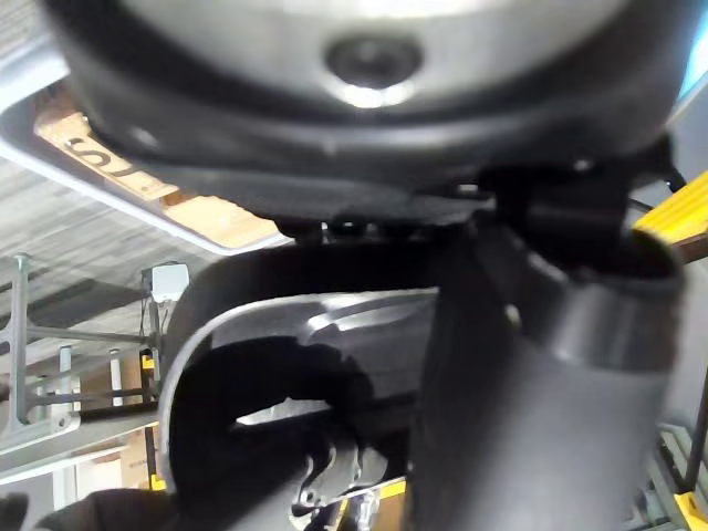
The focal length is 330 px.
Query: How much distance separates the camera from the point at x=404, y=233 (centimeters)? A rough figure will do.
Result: 9 cm
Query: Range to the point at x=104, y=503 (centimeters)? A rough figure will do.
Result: 8 cm
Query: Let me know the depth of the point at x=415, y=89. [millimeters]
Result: 44 mm
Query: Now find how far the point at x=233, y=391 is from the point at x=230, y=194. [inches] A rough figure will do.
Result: 3 in
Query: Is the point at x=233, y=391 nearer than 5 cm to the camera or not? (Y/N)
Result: N
